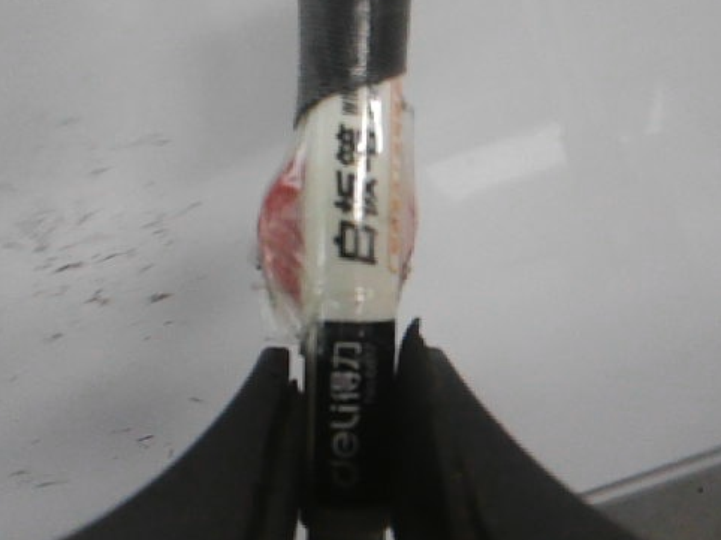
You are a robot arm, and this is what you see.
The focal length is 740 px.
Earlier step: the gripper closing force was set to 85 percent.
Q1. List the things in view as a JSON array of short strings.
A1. ["marker", "dark gripper fingers", "pale glossy surface", "dark smudges"]

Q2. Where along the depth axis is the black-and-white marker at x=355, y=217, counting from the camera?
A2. 0.105 metres

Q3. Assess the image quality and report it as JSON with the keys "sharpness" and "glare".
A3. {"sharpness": "somewhat blurry", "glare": true}

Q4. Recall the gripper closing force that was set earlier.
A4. 85 percent

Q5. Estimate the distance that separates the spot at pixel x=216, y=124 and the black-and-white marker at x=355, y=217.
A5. 0.122 metres

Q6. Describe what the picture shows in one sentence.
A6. A black-and-white marker with Chinese text and red patches at its sides is held between dark gripper fingers above a pale, glossy surface with dark smudges.

